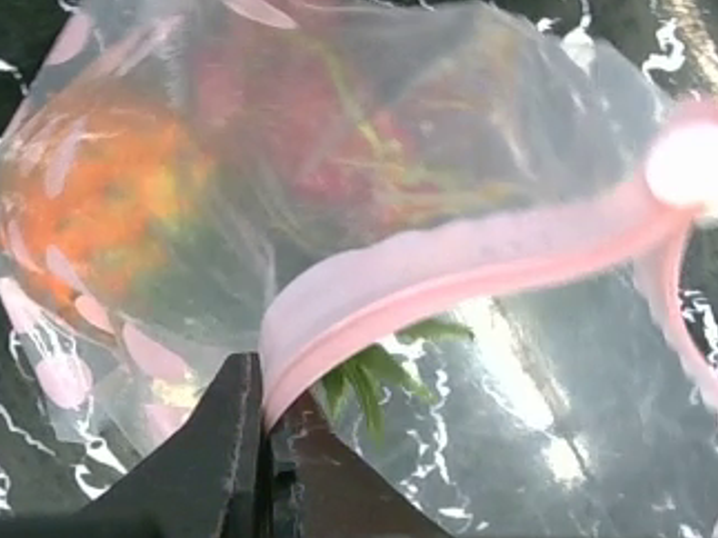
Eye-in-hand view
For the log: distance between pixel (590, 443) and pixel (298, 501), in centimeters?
About 39.0 cm
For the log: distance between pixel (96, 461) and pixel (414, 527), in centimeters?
About 38.1 cm
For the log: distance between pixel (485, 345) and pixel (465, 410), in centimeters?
About 3.4 cm
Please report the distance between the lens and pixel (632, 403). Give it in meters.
About 0.449 m
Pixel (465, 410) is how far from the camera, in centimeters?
About 44.2 cm
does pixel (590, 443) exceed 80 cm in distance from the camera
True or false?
False
